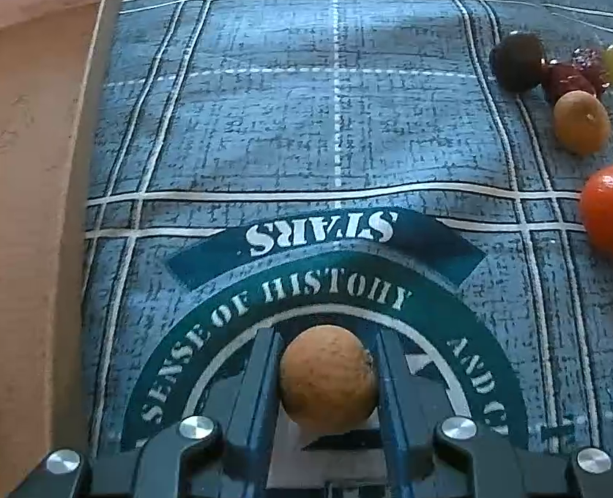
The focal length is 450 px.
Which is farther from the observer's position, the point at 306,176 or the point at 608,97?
the point at 608,97

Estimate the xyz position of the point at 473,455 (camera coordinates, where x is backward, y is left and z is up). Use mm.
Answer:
(-71, -29, -37)

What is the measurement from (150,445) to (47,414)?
34mm

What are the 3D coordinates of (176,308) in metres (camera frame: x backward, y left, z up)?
(-0.137, 0.041, -0.019)

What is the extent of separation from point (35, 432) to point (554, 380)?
163 millimetres

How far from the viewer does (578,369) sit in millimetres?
123

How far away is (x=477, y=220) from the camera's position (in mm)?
151

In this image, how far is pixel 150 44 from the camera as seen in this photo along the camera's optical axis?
207 millimetres

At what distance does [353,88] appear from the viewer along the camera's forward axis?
184 mm

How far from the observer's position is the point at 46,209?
153mm

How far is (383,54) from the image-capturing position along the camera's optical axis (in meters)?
0.195

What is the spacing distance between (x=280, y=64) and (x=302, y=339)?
132 mm

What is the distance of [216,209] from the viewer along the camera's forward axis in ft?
0.512

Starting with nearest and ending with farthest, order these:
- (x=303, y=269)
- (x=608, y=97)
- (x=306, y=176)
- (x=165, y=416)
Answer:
(x=165, y=416) → (x=303, y=269) → (x=306, y=176) → (x=608, y=97)

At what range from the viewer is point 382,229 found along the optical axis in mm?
147

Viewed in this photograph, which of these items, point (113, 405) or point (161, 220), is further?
point (161, 220)

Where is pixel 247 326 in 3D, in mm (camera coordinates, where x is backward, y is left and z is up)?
(-132, 17, -23)

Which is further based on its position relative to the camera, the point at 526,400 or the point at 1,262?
the point at 1,262

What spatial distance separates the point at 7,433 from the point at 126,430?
0.144ft

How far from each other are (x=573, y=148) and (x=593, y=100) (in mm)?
23

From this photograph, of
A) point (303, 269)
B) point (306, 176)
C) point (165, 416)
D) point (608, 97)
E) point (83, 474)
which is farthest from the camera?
point (608, 97)

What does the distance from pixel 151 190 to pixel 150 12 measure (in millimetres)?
132

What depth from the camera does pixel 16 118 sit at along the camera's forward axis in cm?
17.8
